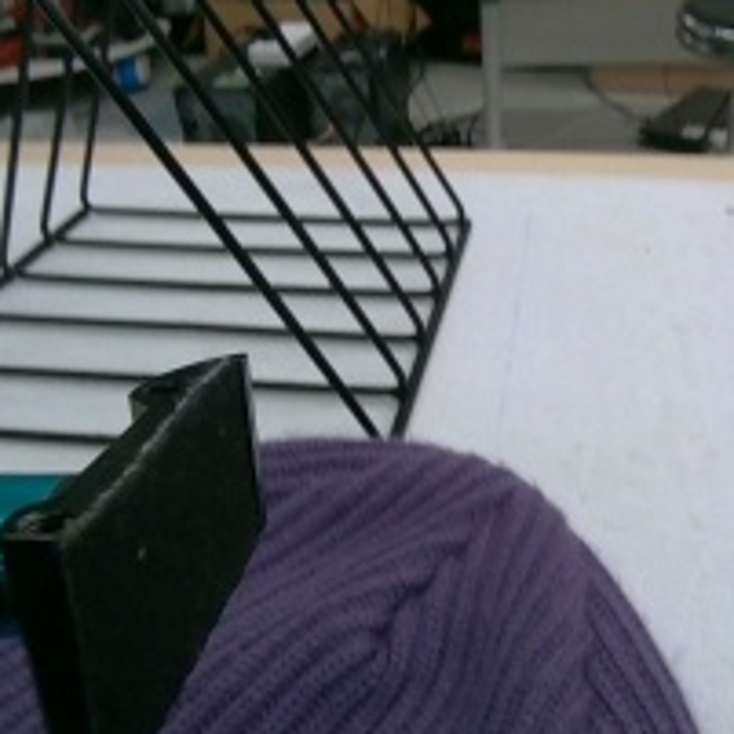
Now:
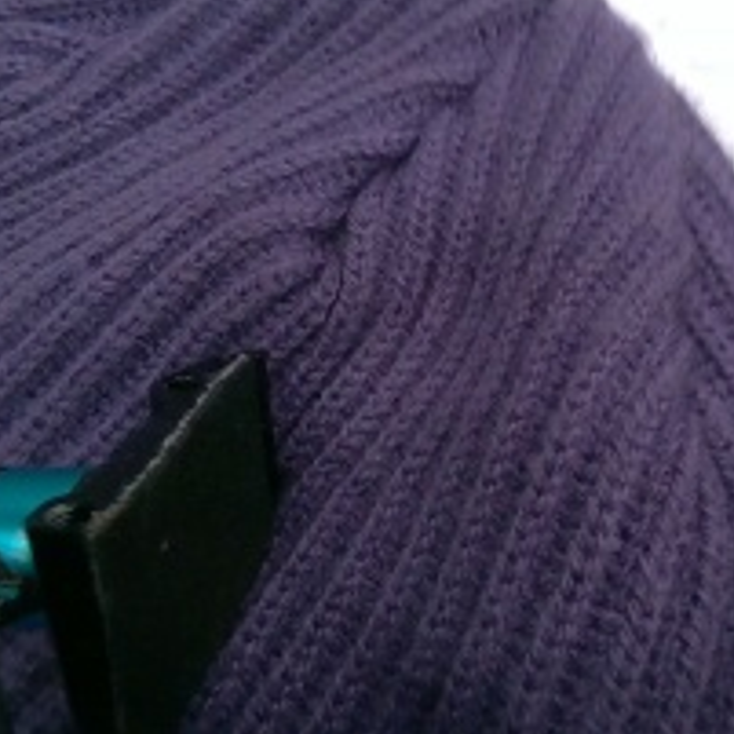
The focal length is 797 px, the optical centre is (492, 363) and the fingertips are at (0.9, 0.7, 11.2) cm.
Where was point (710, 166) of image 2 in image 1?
[604, 588]
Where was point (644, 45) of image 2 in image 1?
[565, 520]
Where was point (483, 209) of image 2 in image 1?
[472, 616]
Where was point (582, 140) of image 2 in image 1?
[528, 574]
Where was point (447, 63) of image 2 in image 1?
[451, 531]
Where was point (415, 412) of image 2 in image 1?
out of view
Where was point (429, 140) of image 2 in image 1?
[440, 575]
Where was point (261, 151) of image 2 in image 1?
[344, 582]
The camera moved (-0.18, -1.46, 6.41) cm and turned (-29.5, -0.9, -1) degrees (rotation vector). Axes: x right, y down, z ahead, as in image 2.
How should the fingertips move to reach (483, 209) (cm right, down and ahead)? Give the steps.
Match in image 1: (472, 616)
Lens distortion: small, but the shift is too small to rely on once the turn is undone
Estimated depth ≈ 10.2 cm
Right of the camera = (x − centre x) × depth / focal length = (483 − 492) × 10.2 / 797 = -0.1 cm
Down from the camera = (y − centre y) × depth / focal length = (209 − 363) × 10.2 / 797 = -2.0 cm
From the fingertips = (right, down, depth) − fingertips = (-0.1, -2.0, 10.2) − (0.9, 0.7, 11.2) = (-1.0, -2.7, -1.0) cm
Is that point where the fingertips would close? no
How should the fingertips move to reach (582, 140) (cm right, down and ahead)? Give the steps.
Match in image 1: (528, 574)
Lens distortion: small
Corrected for the turn = (528, 574) rotated by (29.5, 0.9, 1) degrees = (541, 155)
Shift in x = 541 − 582 = -41 px
Pixels from centre = 541 − 492 = 49 px
Depth = (focal length × move right − pixels from centre × move ahead) / shift = (797 × (-0.18) − 49 × 6.41) / (-41) = (-143.46 − 314.09) / (-41) = -457.55 / (-41) = 11.2 cm
Right of the camera = (x − centre x) × depth / focal length = (582 − 492) × 11.2 / 797 = 1.3 cm
Down from the camera = (y − centre y) × depth / focal length = (140 − 363) × 11.2 / 797 = -3.1 cm
From the fingertips = (right, down, depth) − fingertips = (1.3, -3.1, 11.2) − (0.9, 0.7, 11.2) = (0.4, -3.8, 0.0) cm
Is that point where the fingertips would close? no
